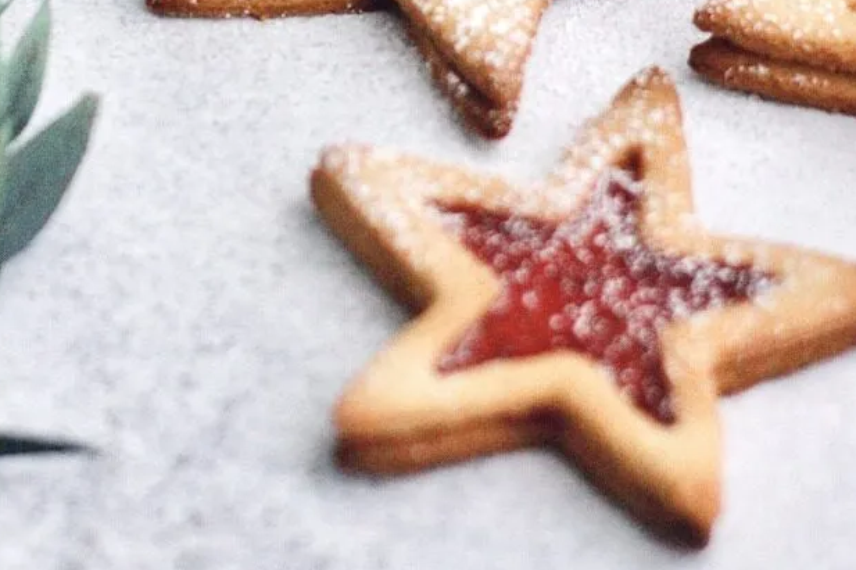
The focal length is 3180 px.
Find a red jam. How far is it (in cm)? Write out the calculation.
Pixel: (590, 290)
Opposite edges: (464, 243), (756, 296)
Size in pixels = √((756 - 464)² + (296 - 243)²) = 297 px
Physical size ≈ 3.5 cm
Depth = focal length · physical size / size in pixels = 3180 · 3.5 / 297 = 37.5 cm
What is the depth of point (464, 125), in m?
0.402
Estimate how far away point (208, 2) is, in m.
0.410
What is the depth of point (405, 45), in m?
0.411
